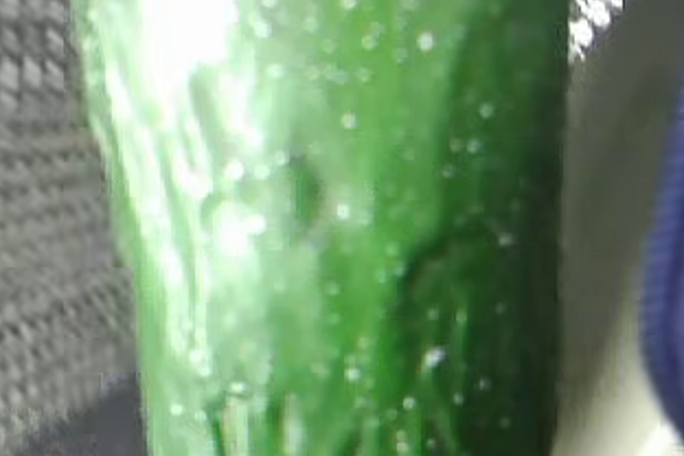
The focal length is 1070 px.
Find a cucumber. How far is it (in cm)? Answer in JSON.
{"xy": [323, 31], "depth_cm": 7.6}
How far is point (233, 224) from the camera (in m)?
0.081
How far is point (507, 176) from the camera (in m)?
0.082
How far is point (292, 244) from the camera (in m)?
0.081
